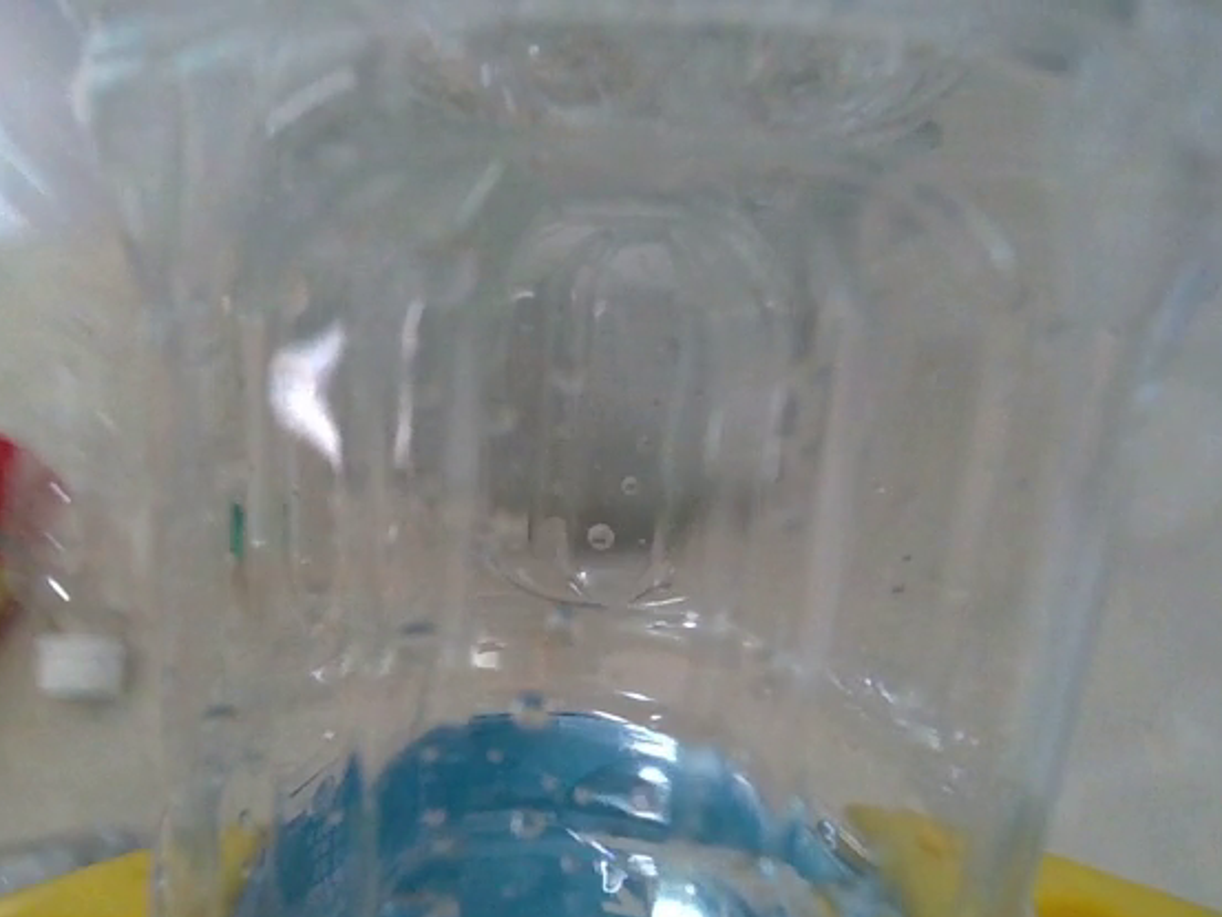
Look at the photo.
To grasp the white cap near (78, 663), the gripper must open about 3 centimetres.
